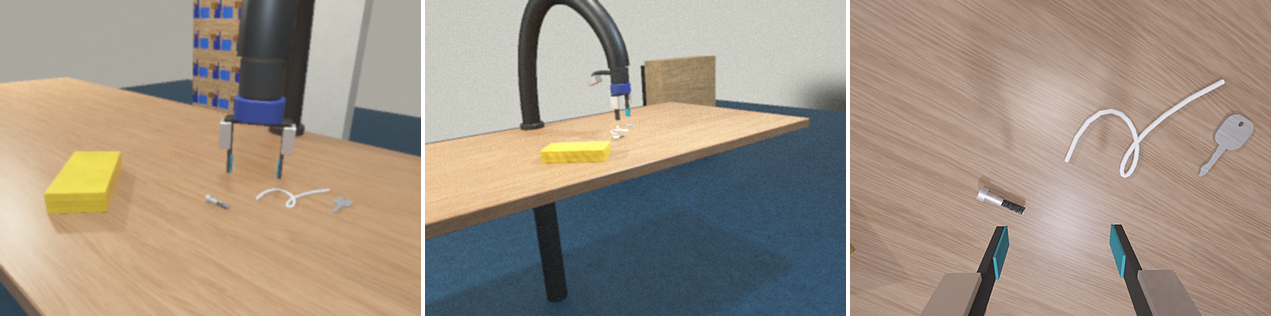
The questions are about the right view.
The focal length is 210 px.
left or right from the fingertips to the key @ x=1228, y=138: right
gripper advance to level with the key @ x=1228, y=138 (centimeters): 5.1
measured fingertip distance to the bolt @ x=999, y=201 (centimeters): 6.7
